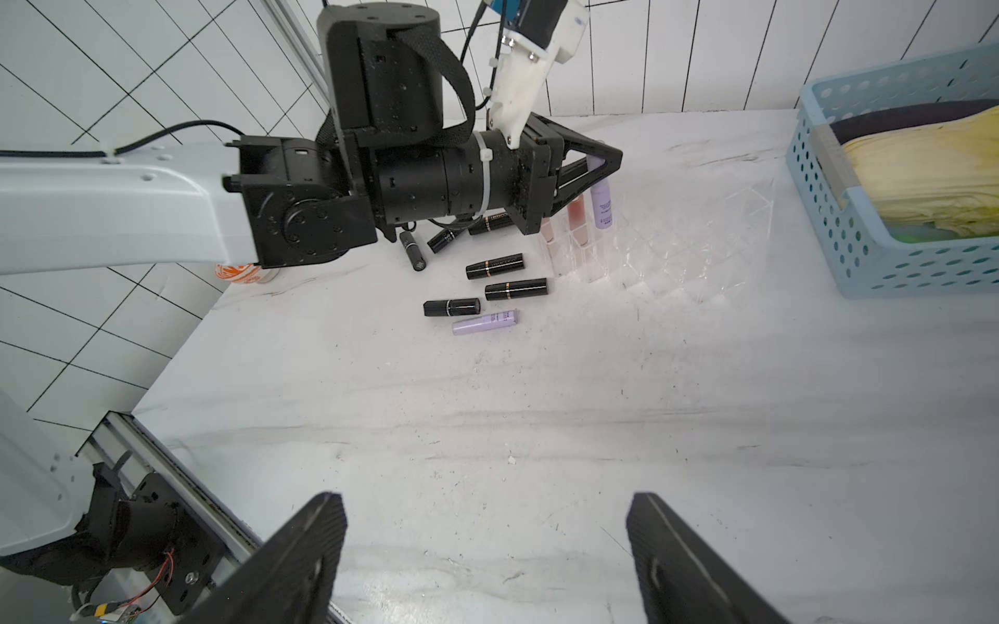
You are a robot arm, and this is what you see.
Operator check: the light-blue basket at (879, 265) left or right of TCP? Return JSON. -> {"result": "right"}
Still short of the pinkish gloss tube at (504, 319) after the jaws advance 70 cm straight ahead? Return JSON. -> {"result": false}
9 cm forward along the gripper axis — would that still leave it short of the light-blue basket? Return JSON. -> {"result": true}
